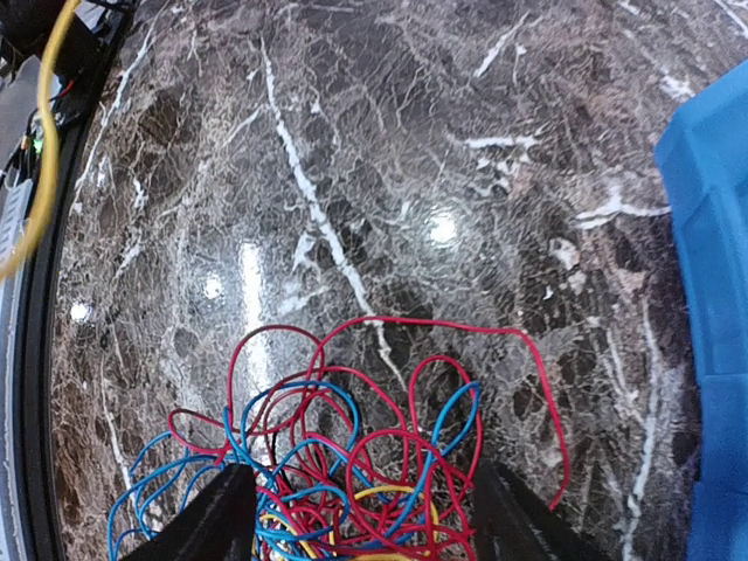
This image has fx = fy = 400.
To bring the tool in line with the blue bin @ 705,240, nudge it right.
Projected onto the approach axis, the distance from the fingertips to the blue bin @ 705,240 comes to 2.1 inches.
In the wrist view, the vertical jog that puts the tool tip in line with the blue bin @ 705,240 is 2.0 inches up.
